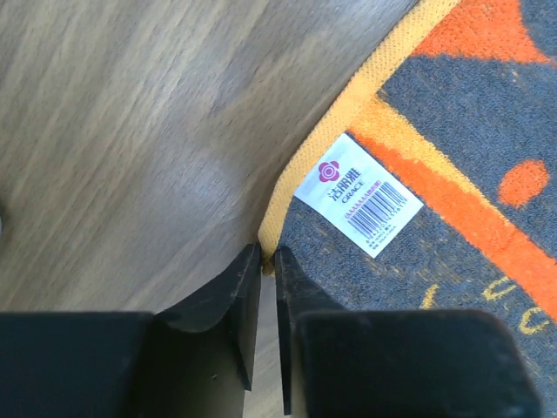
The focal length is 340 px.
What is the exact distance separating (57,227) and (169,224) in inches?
1.98

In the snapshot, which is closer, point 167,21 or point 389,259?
point 167,21

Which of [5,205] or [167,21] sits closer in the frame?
[167,21]

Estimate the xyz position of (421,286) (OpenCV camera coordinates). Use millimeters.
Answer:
(64, 33, 154)

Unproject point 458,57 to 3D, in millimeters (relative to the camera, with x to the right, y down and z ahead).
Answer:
(63, -56, 120)

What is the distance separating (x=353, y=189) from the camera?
13.8 centimetres

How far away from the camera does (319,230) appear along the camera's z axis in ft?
0.474

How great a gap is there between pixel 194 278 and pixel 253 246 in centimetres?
3.7

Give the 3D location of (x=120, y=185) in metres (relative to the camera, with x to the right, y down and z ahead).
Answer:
(-0.067, -0.012, 0.141)

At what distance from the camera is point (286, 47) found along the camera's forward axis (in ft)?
0.397

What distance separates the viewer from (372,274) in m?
0.152

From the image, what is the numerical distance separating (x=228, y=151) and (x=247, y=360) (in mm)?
77

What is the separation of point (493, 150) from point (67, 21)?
6.49 inches

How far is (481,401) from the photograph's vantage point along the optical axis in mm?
29

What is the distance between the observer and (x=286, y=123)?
131 mm

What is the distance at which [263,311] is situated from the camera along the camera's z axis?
164 millimetres

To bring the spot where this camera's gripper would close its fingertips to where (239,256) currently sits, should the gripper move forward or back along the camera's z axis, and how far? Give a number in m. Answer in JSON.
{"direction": "back", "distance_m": 0.024}

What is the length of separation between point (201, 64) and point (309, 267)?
0.303 feet

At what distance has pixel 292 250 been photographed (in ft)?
0.484

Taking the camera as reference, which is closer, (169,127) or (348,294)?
(169,127)

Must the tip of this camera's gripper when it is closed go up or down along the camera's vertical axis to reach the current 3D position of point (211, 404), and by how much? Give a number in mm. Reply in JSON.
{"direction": "down", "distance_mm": 22}

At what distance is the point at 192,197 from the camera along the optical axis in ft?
0.468

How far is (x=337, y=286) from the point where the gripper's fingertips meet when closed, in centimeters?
3.6

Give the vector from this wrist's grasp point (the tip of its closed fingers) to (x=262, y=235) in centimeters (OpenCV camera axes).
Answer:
(-0.2, -0.7, -0.3)

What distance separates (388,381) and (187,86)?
12.3cm
